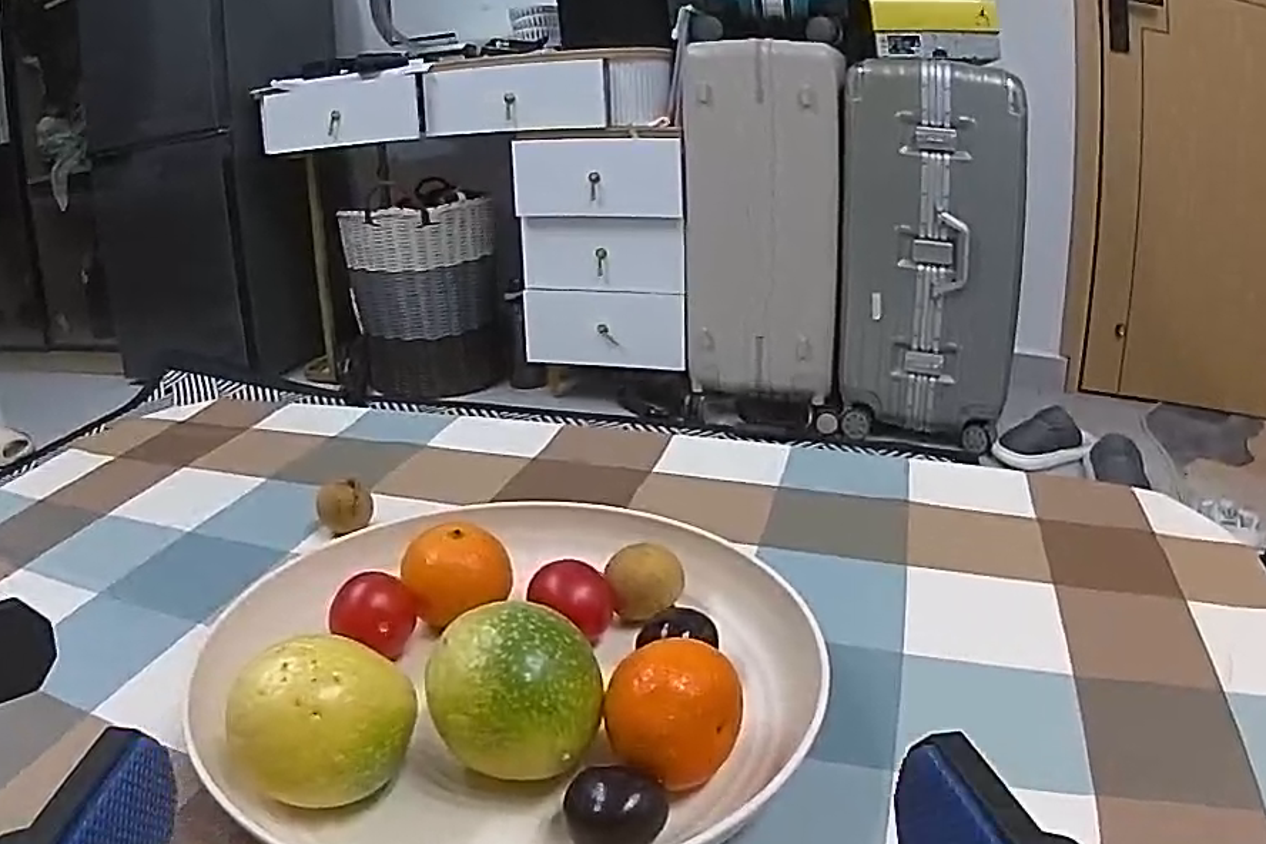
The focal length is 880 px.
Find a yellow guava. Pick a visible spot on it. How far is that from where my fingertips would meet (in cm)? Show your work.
Where the fingertips would meet: pixel (545, 744), depth ≈ 12.9 cm
Yellow guava: pixel (321, 722), depth ≈ 21.1 cm
Ahead = object depth − fingertip depth = 21.1 − 12.9 = 8.2 cm
Right of the fingertips ≈ -5.6 cm
Down from the fingertips ≈ 1.9 cm
Distance = √(ahead² + right² + down²) = √(8.2² + (-5.6)² + 1.9²) = 10.1 cm
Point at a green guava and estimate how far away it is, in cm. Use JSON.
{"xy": [513, 689], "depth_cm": 21.8}
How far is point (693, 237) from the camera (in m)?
1.605
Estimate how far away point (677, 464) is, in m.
0.449
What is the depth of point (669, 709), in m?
0.217
